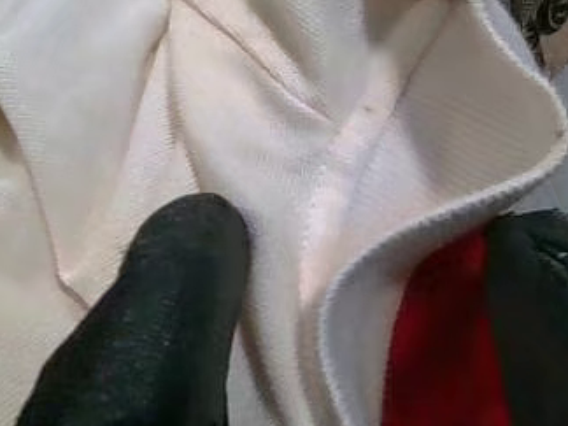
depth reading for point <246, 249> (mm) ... 99
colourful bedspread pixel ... No colourful bedspread in view.
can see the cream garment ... Yes.
